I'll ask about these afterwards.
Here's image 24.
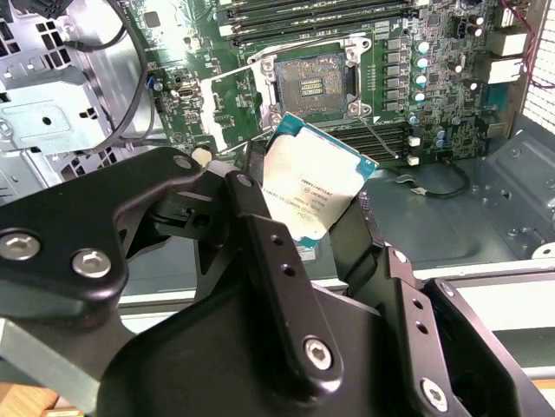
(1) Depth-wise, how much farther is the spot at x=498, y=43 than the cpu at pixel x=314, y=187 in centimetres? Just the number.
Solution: 11.3
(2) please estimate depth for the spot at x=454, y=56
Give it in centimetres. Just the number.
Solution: 28.3
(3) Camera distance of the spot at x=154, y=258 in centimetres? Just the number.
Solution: 28.1
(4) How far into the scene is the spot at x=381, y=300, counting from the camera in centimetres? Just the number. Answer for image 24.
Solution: 10.0
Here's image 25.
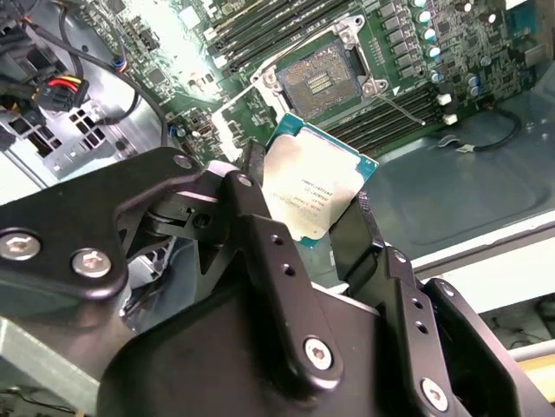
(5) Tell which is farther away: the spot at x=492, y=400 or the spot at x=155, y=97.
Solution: spot at x=155, y=97
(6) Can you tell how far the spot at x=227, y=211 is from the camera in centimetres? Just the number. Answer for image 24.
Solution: 10.3
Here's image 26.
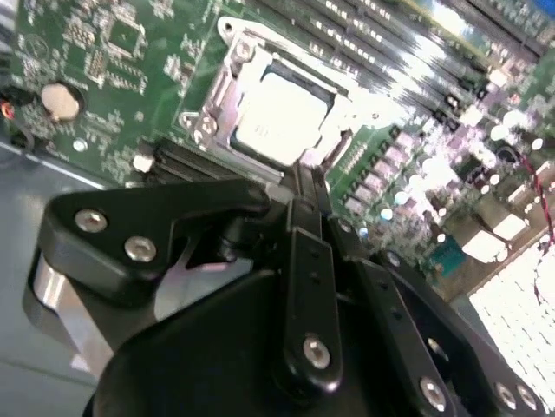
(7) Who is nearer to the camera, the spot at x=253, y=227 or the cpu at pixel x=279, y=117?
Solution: spot at x=253, y=227
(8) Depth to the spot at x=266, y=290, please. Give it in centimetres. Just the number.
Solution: 8.3
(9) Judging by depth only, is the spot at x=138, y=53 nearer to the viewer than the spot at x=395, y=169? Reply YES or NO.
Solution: YES
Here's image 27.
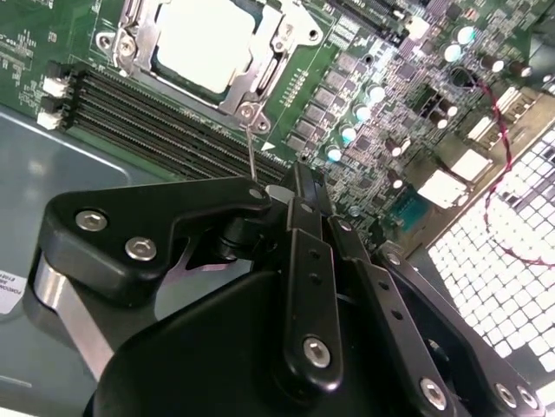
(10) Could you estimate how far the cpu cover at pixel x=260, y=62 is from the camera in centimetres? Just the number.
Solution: 17.7
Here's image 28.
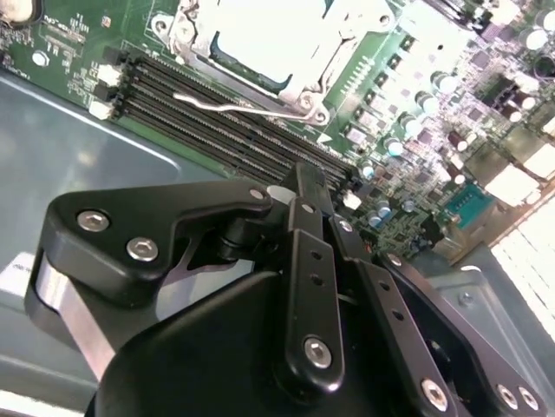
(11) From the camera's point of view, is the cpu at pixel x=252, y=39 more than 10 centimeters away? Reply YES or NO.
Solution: YES
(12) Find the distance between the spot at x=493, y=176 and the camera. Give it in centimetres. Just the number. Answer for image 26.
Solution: 20.7
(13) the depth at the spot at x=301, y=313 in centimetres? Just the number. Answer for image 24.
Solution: 6.8
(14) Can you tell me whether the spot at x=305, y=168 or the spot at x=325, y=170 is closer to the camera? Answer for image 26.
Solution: spot at x=305, y=168
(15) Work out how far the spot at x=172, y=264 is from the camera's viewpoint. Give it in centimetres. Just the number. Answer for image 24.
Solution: 26.9
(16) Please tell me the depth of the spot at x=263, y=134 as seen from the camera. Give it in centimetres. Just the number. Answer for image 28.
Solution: 19.8
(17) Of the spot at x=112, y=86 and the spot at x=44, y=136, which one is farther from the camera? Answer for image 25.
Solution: spot at x=112, y=86
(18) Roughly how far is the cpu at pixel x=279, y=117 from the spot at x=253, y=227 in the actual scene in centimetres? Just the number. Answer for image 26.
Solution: 9.8
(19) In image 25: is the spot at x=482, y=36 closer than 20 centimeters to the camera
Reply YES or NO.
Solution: NO
